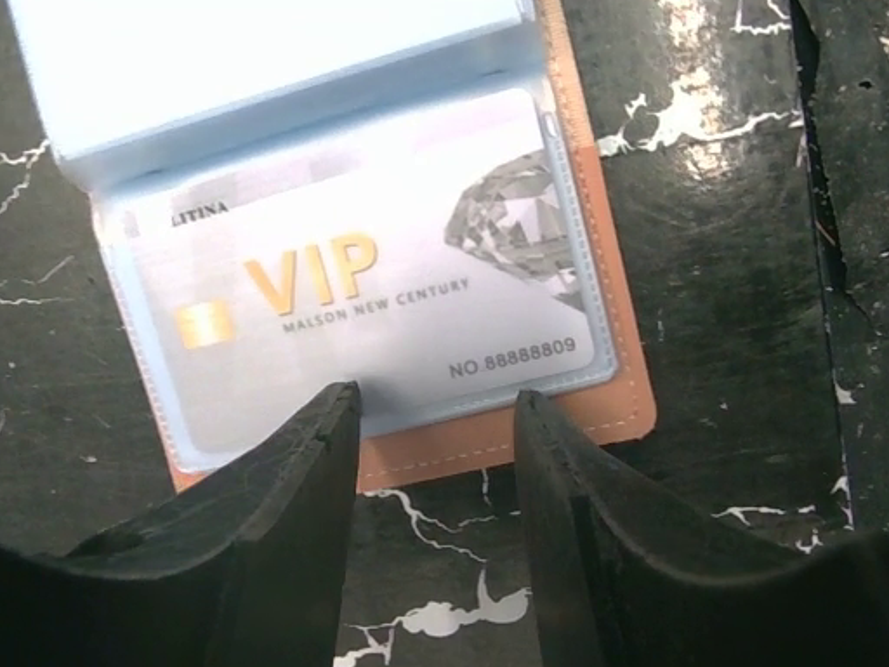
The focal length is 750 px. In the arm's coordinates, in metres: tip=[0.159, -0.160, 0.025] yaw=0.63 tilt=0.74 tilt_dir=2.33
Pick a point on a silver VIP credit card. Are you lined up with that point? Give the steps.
Silver VIP credit card: at (368, 256)
Spot straight below the gripper: (433, 401)
Error right in the picture: about -0.013 m
Error up in the picture: about 0.030 m
Picture right, in the arm's axes = (cos(yaw), sin(yaw)) = (cos(0.63), sin(0.63)) = (0.808, 0.589)
Picture up, in the arm's axes = (-sin(yaw), cos(yaw)) = (-0.589, 0.808)
Move = error right * picture right + error up * picture up = -0.013 * (0.808, 0.589) + 0.030 * (-0.589, 0.808) = (-0.028, 0.017) m
Target = tip + move = (0.159, -0.160) + (-0.028, 0.017) = (0.131, -0.143) m
Length of the move = sqrt((-0.028)^2 + 0.017^2) = 0.033 m
Lined up (within 0.02 m)? 0.033 >= 0.02, so no
